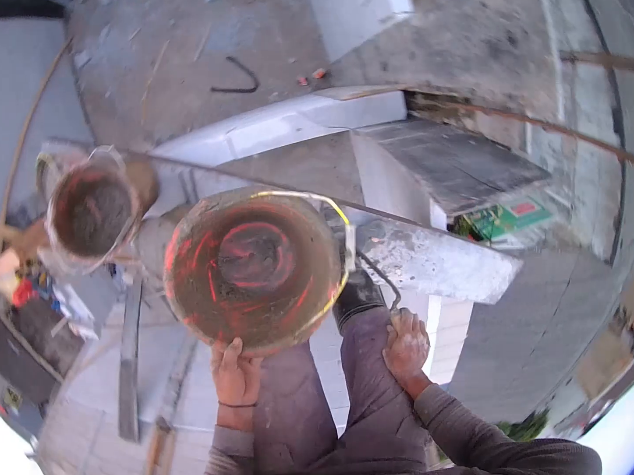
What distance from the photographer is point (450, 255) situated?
1.077m

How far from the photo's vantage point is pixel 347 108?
2.606 ft

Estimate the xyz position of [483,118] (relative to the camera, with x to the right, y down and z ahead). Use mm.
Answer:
(468, -321, 591)

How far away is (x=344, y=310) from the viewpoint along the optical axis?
2.360 ft

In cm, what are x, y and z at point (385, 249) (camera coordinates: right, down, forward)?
(27.0, 4.8, 103.4)

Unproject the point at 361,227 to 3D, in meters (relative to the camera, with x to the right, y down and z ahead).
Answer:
(0.159, -0.036, 0.947)

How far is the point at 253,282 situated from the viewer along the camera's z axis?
612mm

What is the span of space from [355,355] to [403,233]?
54.3cm

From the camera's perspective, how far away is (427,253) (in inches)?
41.35

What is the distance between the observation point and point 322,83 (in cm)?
228.9

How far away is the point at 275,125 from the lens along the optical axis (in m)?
0.807

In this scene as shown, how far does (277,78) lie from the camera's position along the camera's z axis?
219.1cm

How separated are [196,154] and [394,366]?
0.852m

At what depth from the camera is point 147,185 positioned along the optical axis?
70.3 cm
